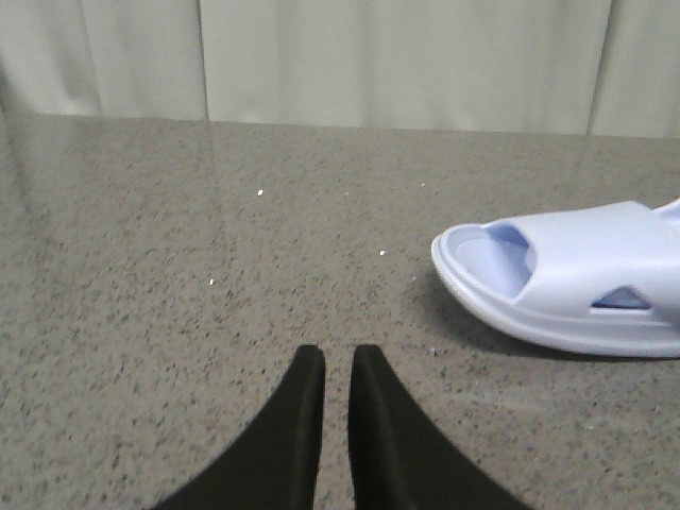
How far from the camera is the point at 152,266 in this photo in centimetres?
33.5

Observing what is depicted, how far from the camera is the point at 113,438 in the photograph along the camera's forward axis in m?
0.220

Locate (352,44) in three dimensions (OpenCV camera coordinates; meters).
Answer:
(0.012, -0.204, 0.565)

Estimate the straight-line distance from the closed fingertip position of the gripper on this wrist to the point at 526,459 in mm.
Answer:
141

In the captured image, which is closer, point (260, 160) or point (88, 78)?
point (260, 160)

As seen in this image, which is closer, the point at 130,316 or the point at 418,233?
the point at 130,316

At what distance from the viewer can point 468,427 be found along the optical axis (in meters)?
0.231

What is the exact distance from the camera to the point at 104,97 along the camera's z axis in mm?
594

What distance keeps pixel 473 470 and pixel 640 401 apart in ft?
0.724

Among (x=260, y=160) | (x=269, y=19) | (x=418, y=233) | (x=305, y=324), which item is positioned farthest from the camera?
(x=269, y=19)

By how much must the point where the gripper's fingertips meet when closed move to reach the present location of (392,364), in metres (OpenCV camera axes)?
(0.026, 0.033, 0.147)

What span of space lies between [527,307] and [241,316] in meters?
0.151

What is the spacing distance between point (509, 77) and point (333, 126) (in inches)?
7.94

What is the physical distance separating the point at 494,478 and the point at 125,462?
147mm

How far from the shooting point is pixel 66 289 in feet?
1.019

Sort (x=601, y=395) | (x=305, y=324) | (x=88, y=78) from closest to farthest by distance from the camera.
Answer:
(x=601, y=395) → (x=305, y=324) → (x=88, y=78)

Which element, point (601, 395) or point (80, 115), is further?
point (80, 115)

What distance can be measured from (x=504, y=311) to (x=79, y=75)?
0.537 meters

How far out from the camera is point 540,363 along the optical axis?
267 mm

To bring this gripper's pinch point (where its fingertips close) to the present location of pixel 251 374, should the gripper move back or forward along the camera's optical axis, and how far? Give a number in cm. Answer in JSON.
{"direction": "forward", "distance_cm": 13.8}

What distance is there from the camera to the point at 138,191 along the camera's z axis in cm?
43.0

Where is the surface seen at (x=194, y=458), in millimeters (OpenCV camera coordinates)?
(-59, 90, 213)

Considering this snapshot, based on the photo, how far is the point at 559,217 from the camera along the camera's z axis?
299 millimetres

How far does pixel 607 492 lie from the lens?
0.206m

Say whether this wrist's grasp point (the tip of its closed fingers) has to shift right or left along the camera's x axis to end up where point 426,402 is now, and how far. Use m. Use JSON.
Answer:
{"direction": "right", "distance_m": 0.040}

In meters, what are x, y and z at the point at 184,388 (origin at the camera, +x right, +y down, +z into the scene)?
(-0.073, 0.072, 0.246)

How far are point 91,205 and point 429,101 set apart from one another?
372 millimetres
